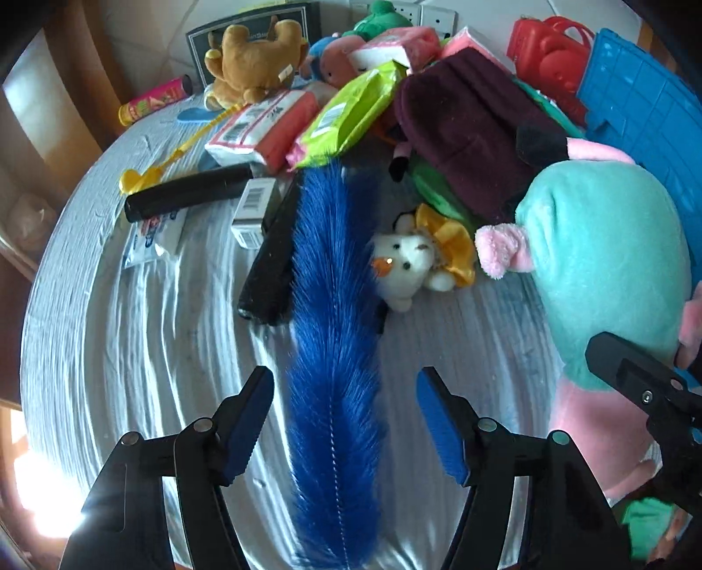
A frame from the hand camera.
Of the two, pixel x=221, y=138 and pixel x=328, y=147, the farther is pixel x=221, y=138.
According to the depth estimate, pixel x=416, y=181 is 0.247 m from the camera.
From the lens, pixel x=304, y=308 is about 0.183 m away.
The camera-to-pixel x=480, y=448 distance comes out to 0.063 m.
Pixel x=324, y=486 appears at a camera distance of 0.135 m.
